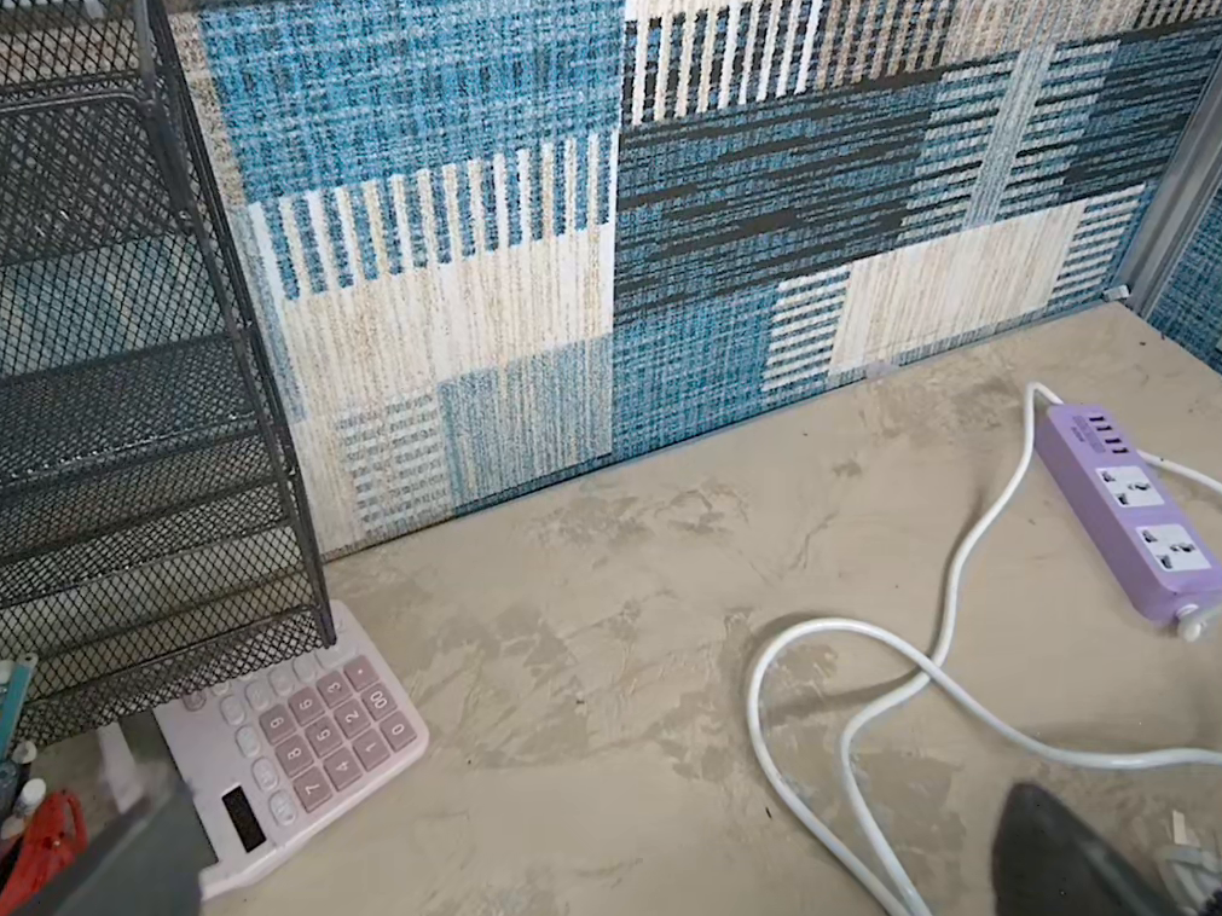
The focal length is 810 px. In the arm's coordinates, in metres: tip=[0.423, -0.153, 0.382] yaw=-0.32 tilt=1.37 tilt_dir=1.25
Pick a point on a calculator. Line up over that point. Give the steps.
Calculator: pixel (295, 738)
Going straight down, the gripper lands: below the image
Gap right in the image ≈ -0.164 m
Gap up in the image ≈ 0.185 m
Image right, in the arm's axes = (cos(yaw), sin(yaw)) = (cos(-0.32), sin(-0.32)) = (0.949, -0.315)
Image up, in the arm's axes = (-sin(yaw), cos(yaw)) = (0.315, 0.949)
Move = gap right × image right + gap up × image up = -0.164 × (0.949, -0.315) + 0.185 × (0.315, 0.949) = (-0.097, 0.227) m
Goal = tip + move = (0.423, -0.153) + (-0.097, 0.227) = (0.326, 0.074) m
Distance to move = √((-0.097)² + 0.227²) = 0.247 m
Lined up to begin with (within 0.02 m)? 0.247 ≥ 0.02, so no
